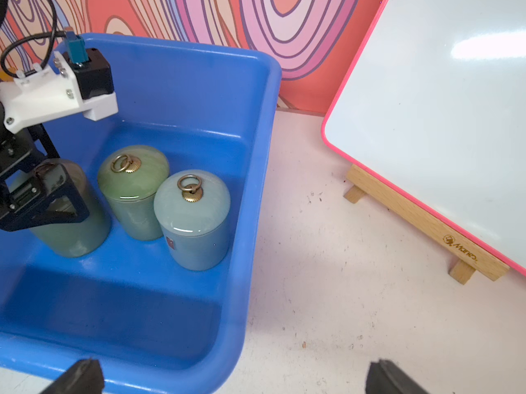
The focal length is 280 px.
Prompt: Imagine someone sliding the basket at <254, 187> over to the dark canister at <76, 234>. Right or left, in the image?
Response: left

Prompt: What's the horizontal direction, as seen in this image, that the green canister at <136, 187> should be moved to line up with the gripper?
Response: right

